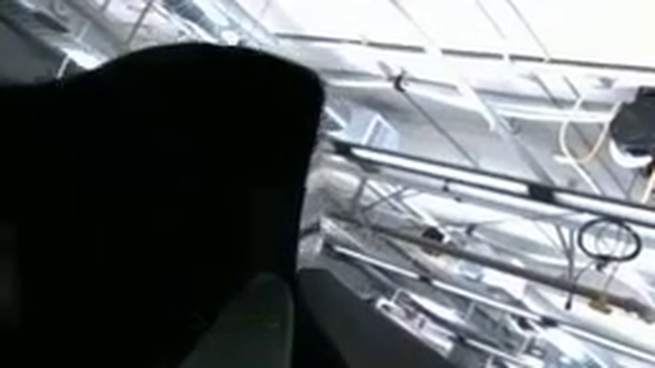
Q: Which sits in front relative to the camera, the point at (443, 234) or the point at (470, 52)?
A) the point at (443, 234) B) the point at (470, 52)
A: B
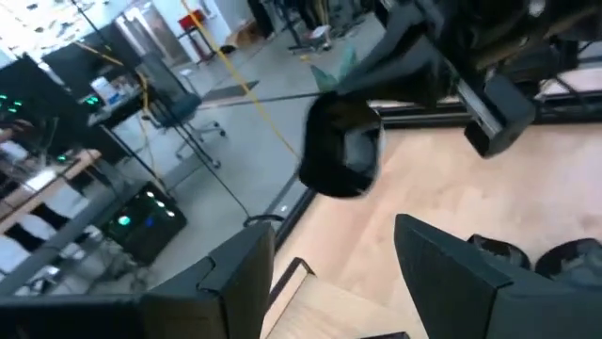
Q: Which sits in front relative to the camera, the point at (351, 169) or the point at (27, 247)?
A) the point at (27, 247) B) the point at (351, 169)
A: B
